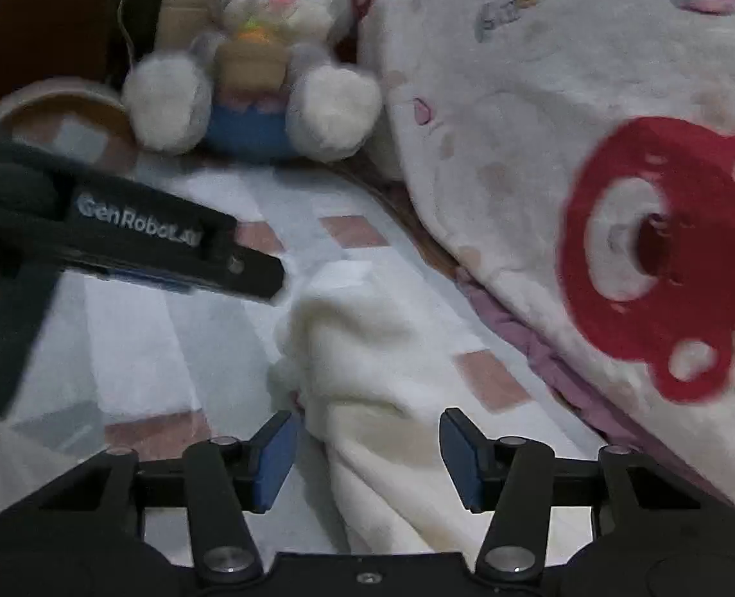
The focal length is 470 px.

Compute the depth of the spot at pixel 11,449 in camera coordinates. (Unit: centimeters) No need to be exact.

21 centimetres

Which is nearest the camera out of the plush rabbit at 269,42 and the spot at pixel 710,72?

The spot at pixel 710,72

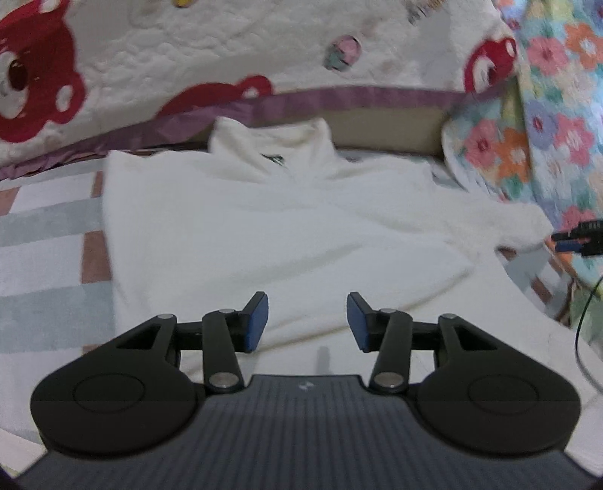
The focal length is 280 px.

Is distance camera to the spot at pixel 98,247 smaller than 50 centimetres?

Yes

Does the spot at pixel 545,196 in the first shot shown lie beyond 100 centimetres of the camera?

No

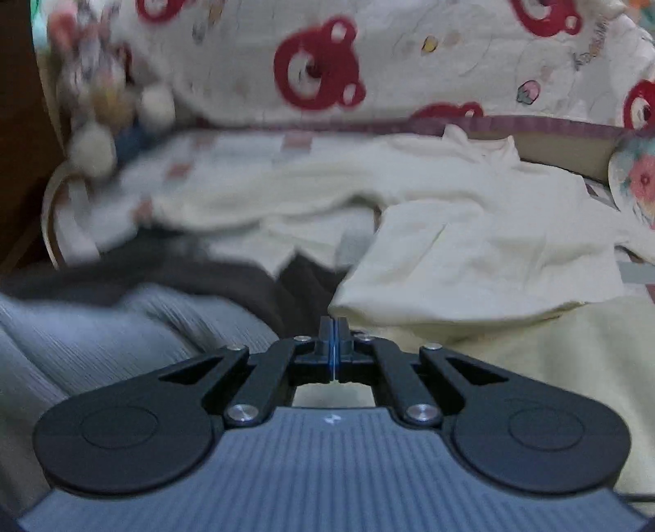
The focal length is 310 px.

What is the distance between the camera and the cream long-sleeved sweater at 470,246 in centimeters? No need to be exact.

38 centimetres

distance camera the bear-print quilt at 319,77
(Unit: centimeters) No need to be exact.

63 centimetres

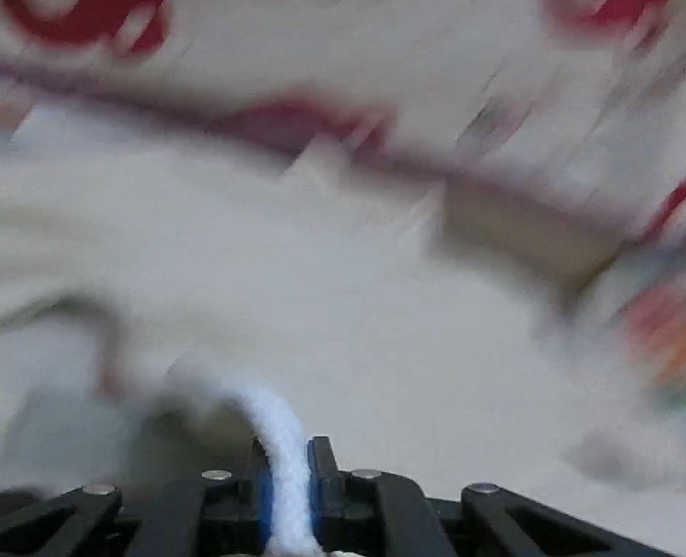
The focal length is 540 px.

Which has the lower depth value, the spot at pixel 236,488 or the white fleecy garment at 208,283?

The spot at pixel 236,488

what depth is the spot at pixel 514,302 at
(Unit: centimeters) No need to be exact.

68 centimetres

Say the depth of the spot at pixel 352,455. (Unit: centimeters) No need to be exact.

40 centimetres

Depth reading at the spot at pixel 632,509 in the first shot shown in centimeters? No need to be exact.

6 centimetres

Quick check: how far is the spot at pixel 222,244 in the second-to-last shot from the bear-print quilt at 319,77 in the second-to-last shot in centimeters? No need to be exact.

48 centimetres

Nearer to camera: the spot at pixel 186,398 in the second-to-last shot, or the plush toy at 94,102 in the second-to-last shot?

The spot at pixel 186,398 in the second-to-last shot

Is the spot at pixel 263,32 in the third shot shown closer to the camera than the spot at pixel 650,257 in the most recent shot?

Yes

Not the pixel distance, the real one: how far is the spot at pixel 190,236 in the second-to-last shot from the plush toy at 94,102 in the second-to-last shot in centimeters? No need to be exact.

46 centimetres

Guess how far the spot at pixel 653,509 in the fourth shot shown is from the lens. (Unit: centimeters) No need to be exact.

63 centimetres

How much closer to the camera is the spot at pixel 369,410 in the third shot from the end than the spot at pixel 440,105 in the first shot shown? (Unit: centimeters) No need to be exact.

50 centimetres

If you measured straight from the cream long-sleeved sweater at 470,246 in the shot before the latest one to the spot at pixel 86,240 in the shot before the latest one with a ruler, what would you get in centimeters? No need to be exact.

61 centimetres

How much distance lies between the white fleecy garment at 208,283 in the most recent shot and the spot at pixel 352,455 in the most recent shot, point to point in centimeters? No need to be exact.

19 centimetres

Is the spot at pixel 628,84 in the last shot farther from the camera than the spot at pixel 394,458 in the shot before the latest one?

Yes

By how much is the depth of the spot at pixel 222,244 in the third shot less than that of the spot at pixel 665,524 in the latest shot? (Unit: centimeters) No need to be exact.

21 centimetres

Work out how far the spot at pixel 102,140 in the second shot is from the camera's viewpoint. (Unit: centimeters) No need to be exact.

33 centimetres

